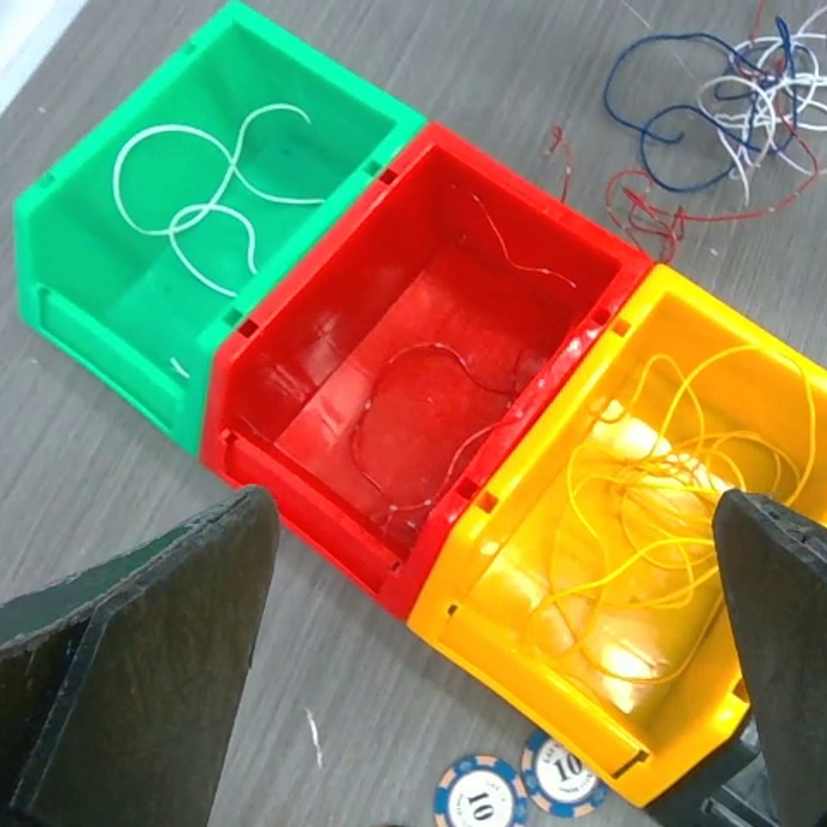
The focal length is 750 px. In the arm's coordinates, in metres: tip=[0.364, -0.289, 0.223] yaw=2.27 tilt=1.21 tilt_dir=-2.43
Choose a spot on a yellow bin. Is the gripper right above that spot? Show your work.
Yellow bin: pixel (569, 603)
Going straight down, the gripper lands at: (531, 603)
Offset right in the picture ≈ 0.018 m
Offset up in the picture ≈ -0.001 m
Picture right, in the arm's axes = (cos(yaw), sin(yaw)) = (cos(2.27), sin(2.27)) = (-0.644, 0.765)
Picture up, in the arm's axes = (-sin(yaw), cos(yaw)) = (-0.765, -0.644)
Move = offset right × picture right + offset up × picture up = 0.018 × (-0.644, 0.765) + (-0.001) × (-0.765, -0.644) = (-0.011, 0.014) m
New position = tip + move = (0.364, -0.289) + (-0.011, 0.014) = (0.353, -0.275) m
Length of the move = √((-0.011)² + 0.014²) = 0.018 m
Lined up (within 0.02 m)? 0.018 < 0.02, so yes
